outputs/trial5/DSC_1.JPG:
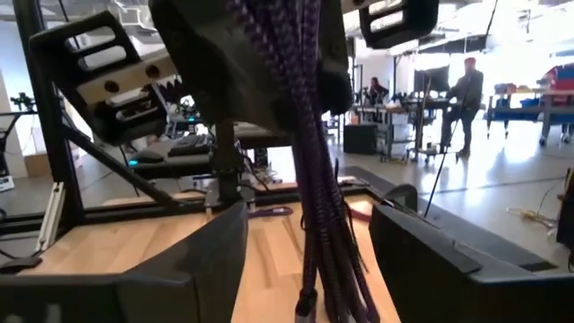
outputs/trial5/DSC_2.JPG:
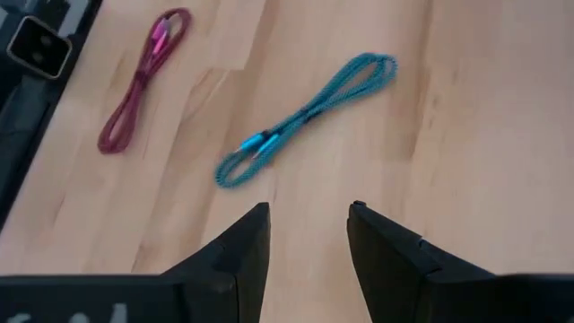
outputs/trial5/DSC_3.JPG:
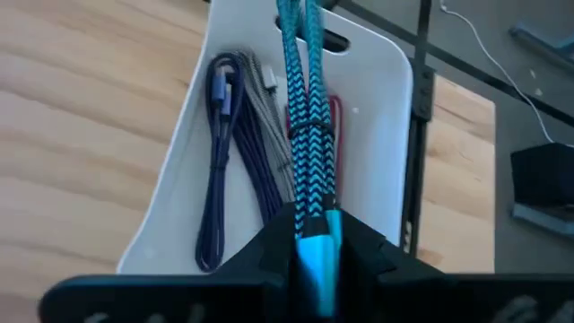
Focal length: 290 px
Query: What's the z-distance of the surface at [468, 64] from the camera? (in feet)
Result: 5.4 ft
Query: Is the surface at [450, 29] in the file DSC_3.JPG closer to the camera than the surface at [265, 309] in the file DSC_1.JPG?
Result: Nope
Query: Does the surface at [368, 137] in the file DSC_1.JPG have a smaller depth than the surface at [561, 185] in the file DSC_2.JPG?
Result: Nope
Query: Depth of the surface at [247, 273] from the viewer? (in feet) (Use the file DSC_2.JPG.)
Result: 0.2 ft
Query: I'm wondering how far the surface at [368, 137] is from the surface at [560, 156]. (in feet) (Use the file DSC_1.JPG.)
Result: 10.0 ft
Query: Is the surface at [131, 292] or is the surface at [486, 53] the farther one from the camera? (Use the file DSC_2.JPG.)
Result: The surface at [486, 53]
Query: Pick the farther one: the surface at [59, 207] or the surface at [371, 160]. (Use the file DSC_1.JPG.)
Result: The surface at [371, 160]
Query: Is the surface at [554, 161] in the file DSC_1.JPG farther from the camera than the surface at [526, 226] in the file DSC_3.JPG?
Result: Yep
